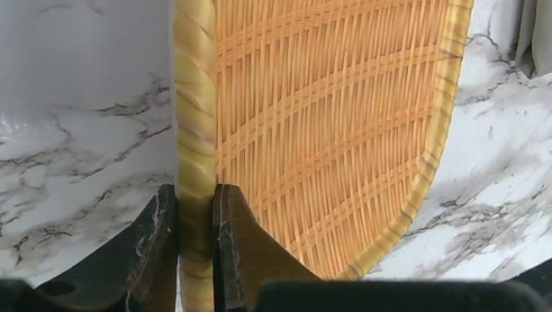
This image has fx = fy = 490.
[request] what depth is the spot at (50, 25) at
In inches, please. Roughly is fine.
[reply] approximately 7 inches
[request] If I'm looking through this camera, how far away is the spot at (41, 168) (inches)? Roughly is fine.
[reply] approximately 8 inches
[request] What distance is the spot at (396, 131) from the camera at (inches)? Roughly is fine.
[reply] approximately 10 inches
